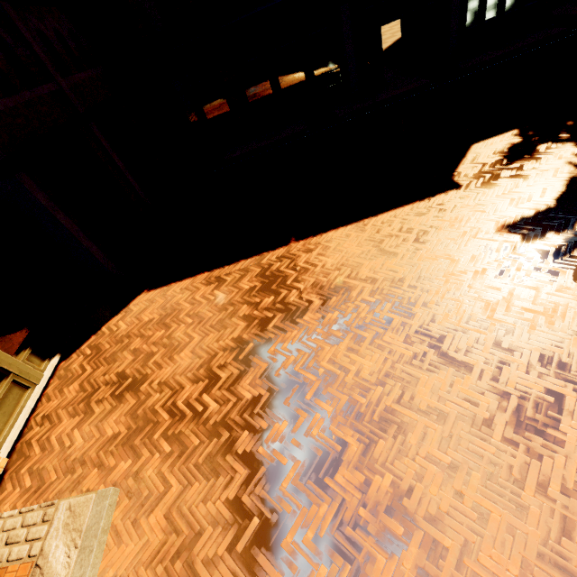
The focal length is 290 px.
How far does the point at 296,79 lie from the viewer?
1231 centimetres

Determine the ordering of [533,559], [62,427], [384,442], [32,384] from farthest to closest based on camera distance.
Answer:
[32,384] > [62,427] > [384,442] > [533,559]

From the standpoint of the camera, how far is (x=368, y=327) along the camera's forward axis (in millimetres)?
4664

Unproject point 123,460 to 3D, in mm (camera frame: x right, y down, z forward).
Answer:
(-2520, 2616, 4395)

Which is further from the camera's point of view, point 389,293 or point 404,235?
point 404,235

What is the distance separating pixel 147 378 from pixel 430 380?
15.7 feet

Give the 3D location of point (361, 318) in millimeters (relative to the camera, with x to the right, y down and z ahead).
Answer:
(1215, 505, 4828)

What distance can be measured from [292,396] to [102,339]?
16.2 ft

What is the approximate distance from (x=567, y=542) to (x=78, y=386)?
24.4ft

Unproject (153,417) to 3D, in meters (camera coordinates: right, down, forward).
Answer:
(-2.22, 2.13, 4.75)

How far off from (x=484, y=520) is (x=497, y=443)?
0.77m

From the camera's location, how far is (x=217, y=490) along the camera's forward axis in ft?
12.1

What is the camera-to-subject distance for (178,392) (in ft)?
16.2

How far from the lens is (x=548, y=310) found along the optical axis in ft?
13.0

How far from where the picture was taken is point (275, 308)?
5594mm

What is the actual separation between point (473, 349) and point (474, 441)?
3.95 feet

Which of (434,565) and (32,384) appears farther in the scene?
(32,384)

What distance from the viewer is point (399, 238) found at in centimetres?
588

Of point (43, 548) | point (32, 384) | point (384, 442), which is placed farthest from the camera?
point (32, 384)

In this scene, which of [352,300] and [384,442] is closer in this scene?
[384,442]

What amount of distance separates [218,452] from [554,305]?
5.10 m

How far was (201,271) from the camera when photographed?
7.27m

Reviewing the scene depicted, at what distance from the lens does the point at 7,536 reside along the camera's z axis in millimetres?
3980
